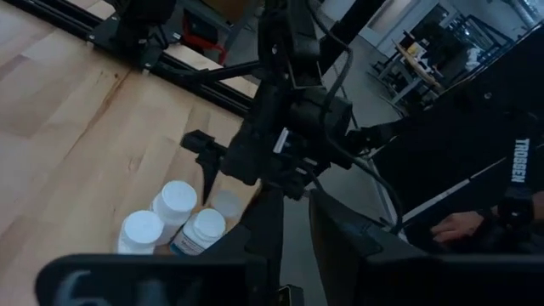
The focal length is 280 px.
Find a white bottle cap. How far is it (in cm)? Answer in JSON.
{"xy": [142, 228], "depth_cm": 29.6}
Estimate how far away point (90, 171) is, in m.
0.389
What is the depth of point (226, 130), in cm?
62.4
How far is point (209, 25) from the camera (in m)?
2.368
